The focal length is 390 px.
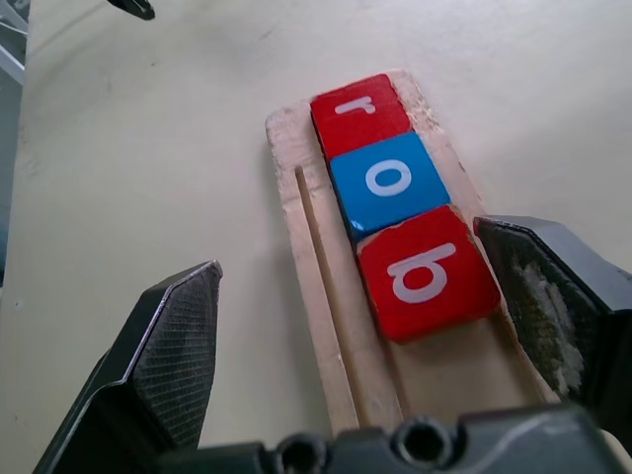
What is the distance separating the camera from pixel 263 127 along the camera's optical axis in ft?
0.510

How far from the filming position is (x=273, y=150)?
0.142m

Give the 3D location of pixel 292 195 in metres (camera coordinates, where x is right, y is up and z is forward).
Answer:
(-0.006, 0.014, 0.131)

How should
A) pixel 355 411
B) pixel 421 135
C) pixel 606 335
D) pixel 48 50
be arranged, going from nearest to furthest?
1. pixel 606 335
2. pixel 355 411
3. pixel 421 135
4. pixel 48 50

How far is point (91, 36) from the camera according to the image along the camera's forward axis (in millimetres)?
216

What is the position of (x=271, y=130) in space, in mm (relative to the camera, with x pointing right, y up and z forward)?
(-15, 40, 147)

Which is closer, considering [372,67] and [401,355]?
[401,355]

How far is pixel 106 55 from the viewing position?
204 mm

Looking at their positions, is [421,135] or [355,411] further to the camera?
[421,135]

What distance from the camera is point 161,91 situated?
0.180 m

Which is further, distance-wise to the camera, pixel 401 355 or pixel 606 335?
pixel 401 355

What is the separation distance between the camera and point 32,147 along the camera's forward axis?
17.9cm

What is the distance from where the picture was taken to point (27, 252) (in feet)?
0.487

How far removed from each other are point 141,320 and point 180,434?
0.067ft

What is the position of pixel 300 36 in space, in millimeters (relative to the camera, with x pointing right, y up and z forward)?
(-4, 93, 178)

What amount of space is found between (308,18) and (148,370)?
0.175m

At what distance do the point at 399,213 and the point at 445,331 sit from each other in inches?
1.39

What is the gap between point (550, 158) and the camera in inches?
4.88

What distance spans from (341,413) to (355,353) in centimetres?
1.5

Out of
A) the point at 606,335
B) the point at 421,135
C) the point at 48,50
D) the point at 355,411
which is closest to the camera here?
the point at 606,335

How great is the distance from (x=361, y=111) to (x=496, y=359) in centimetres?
8.9

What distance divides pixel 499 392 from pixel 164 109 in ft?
0.548

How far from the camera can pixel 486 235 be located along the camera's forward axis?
0.326 feet
